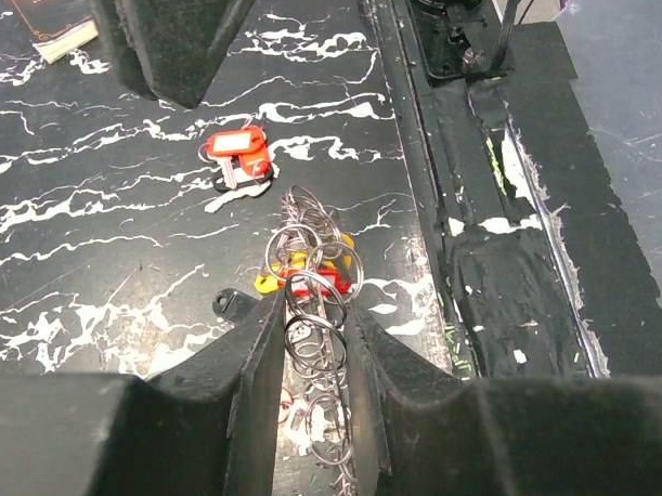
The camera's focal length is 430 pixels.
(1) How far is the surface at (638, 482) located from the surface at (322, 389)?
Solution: The segment joining the surface at (638, 482) and the surface at (322, 389) has a length of 9.7 in.
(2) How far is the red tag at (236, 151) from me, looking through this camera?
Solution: Along the camera's viewing axis, the red tag at (236, 151) is 12.9 in out.
